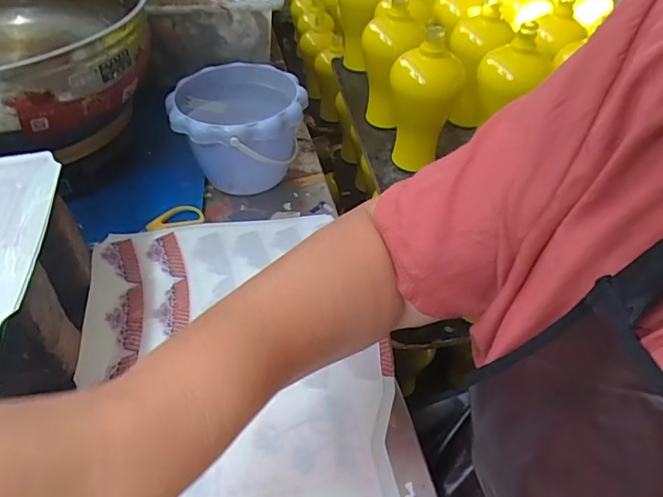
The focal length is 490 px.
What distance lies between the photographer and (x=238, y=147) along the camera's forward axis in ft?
1.697

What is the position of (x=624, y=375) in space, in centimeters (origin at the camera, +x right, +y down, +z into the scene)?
(12.2, 5.3, 20.3)

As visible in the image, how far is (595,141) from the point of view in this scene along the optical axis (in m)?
0.220

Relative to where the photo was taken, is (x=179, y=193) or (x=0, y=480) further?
(x=179, y=193)

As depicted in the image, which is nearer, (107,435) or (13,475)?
(13,475)

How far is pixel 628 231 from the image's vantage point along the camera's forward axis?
0.214m

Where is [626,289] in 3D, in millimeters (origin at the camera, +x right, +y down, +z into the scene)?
(129, 18, 213)

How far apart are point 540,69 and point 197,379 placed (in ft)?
2.293

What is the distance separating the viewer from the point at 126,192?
60.1 centimetres

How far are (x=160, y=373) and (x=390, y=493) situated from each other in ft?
0.781

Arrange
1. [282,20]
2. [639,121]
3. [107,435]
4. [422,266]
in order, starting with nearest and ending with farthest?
[107,435]
[639,121]
[422,266]
[282,20]

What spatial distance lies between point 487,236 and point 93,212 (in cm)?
47.9

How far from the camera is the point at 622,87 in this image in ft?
0.685

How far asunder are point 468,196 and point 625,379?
11.9 cm

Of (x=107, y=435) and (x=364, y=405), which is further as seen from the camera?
(x=364, y=405)

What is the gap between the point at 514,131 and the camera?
0.850 feet

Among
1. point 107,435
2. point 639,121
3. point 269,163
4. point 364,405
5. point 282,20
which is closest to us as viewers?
point 107,435

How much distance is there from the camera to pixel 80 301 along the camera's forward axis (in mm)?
458

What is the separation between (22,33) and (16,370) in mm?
442

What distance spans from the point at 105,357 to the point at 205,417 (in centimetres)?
28.8

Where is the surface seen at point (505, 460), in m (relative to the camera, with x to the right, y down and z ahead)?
(0.092, 0.113, 0.260)

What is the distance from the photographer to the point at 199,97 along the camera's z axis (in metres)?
0.598

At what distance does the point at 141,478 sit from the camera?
0.559 feet
